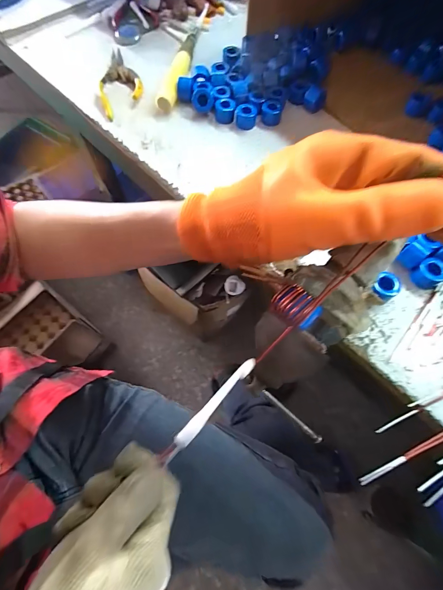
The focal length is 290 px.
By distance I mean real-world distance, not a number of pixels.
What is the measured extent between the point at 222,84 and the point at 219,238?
13.29 inches

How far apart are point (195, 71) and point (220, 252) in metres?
0.351

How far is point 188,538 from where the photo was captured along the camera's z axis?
0.327 metres

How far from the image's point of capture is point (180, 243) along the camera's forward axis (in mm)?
222

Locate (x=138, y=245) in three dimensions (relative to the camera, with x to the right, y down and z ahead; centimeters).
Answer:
(-6.8, -4.1, 24.1)

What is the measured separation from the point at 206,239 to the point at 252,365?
3.53 inches

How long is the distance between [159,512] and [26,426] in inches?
8.66

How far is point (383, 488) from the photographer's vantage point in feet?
2.238

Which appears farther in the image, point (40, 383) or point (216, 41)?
point (216, 41)

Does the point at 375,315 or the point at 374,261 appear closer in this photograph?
the point at 374,261

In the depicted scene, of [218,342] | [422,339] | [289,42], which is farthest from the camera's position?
[218,342]

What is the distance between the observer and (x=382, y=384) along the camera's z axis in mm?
266

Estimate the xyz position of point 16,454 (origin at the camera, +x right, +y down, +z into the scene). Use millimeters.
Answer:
(-228, 177, 326)

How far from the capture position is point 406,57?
46.0cm

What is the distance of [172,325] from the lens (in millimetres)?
1011

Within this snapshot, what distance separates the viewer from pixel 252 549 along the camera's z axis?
1.060 ft

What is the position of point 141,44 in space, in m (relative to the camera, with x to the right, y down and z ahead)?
(-0.133, -0.416, 0.486)

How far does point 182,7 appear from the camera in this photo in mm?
492

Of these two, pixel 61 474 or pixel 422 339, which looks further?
pixel 61 474

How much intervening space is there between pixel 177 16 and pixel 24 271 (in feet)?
1.646

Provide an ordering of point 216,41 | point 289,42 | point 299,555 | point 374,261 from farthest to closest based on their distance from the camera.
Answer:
point 216,41 → point 289,42 → point 299,555 → point 374,261

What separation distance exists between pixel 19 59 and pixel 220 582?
126.1 cm

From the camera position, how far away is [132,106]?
0.411 m
